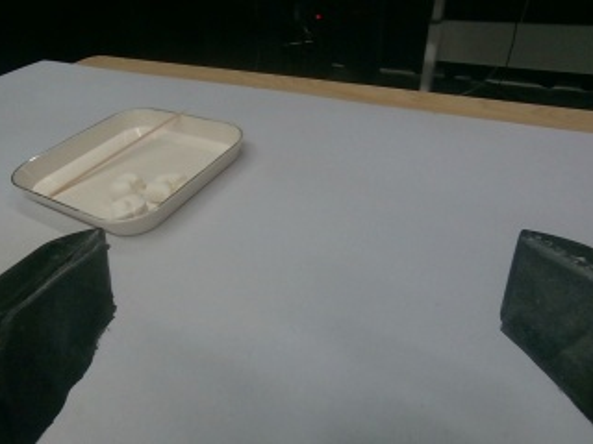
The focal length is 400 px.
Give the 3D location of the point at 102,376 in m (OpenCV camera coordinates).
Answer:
(-0.094, 0.075, 0.187)

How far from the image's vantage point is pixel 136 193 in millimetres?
296

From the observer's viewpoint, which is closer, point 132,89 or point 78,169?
point 78,169

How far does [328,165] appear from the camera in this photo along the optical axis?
32.6cm

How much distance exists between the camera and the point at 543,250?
0.261 ft

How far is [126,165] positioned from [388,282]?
0.240 meters

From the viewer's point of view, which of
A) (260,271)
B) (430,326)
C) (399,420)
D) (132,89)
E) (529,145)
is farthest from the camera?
(132,89)

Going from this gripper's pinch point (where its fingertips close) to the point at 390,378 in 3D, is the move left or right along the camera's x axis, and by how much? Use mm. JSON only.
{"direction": "right", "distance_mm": 42}

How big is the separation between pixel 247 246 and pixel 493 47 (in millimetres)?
1586

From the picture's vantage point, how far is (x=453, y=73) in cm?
175.1

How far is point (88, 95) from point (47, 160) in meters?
0.192

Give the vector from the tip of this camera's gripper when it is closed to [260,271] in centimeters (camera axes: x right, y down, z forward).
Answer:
(-2.1, 2.3, 12.5)

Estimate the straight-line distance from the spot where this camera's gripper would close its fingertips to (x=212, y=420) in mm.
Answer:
104

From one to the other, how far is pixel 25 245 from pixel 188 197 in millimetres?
117

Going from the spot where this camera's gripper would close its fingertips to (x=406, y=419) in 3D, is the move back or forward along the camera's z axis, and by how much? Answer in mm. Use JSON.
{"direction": "forward", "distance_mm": 57}

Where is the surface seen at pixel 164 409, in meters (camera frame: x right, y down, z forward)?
(-0.059, 0.084, 0.174)

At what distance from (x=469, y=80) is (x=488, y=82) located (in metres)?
0.101

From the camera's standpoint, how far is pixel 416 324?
0.677ft

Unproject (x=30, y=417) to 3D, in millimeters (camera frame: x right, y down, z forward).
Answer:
(-41, 30, 59)

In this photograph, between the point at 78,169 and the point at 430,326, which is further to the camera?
the point at 78,169

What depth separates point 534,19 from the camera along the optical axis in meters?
1.417

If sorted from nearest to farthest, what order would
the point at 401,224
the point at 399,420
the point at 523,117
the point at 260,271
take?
the point at 399,420 < the point at 260,271 < the point at 401,224 < the point at 523,117

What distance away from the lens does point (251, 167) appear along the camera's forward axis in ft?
1.083

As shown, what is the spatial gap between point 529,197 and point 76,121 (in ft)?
1.409

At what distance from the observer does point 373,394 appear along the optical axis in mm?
178

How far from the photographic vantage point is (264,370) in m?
0.188

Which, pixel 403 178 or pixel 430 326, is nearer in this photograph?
pixel 430 326
